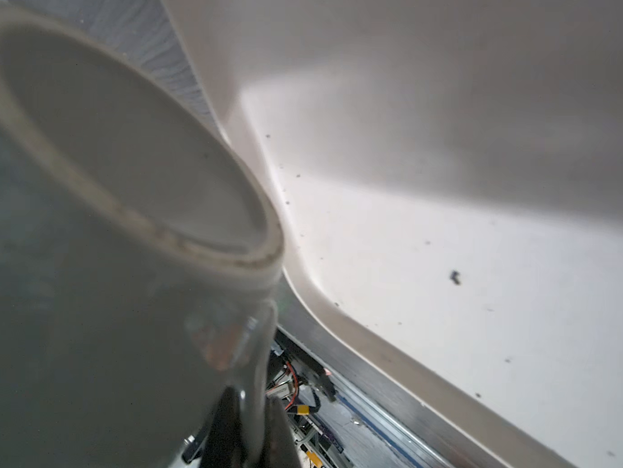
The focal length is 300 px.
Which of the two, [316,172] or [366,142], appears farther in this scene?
[316,172]

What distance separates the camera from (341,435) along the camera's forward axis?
0.545 metres

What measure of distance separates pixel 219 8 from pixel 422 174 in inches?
3.10

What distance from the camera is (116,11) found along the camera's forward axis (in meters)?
0.149

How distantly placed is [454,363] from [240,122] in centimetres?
13.0

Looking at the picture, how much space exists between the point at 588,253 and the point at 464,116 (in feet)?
0.119

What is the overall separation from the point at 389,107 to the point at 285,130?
0.146 feet

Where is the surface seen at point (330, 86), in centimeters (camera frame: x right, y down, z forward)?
(0.5, -3.8, 8.6)

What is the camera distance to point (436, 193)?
3.41 inches

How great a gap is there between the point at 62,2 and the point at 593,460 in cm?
36.7

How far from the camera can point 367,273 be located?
0.138 m

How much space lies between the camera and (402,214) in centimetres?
10.0

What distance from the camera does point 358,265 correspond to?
0.140 meters

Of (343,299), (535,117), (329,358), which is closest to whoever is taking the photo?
(535,117)

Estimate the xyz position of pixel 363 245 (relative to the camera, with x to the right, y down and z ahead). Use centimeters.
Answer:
(2.0, 0.5, 12.6)

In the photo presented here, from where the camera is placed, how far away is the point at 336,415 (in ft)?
1.414

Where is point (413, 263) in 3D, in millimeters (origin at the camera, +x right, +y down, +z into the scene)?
(34, 10, 112)

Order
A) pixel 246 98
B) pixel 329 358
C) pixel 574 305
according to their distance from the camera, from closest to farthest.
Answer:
pixel 574 305
pixel 246 98
pixel 329 358

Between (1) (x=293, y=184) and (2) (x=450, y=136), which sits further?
(1) (x=293, y=184)

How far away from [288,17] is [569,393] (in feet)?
0.423

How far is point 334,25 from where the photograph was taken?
0.074 metres

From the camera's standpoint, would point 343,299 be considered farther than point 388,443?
No

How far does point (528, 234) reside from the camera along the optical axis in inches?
3.04
